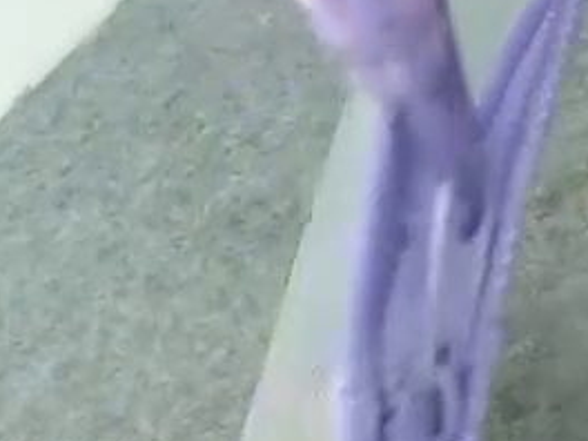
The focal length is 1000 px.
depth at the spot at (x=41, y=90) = 0.530 metres
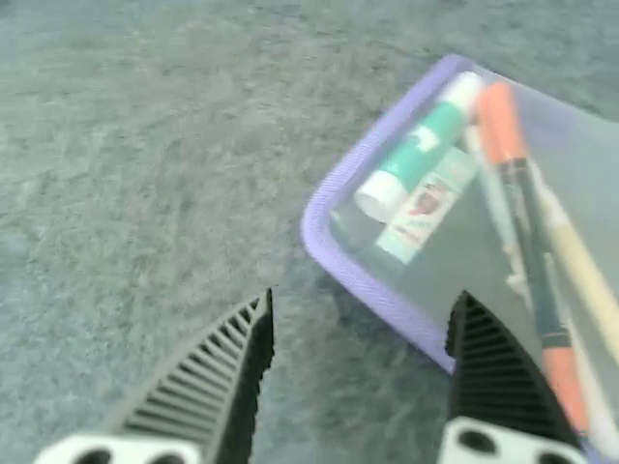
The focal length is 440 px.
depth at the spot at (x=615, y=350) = 0.165 metres
